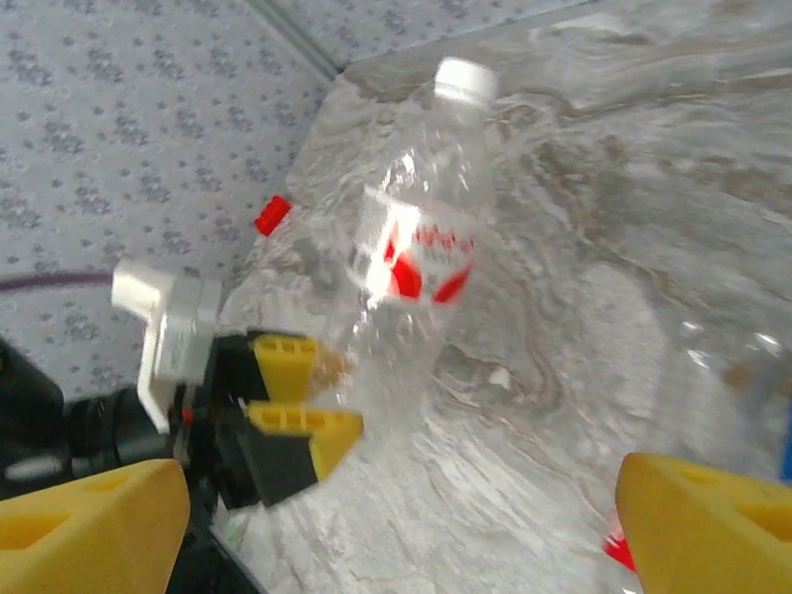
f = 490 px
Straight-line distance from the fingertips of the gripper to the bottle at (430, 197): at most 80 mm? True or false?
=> False.
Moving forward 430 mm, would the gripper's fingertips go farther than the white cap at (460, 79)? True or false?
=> True.
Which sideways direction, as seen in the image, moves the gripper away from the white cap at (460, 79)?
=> Left.
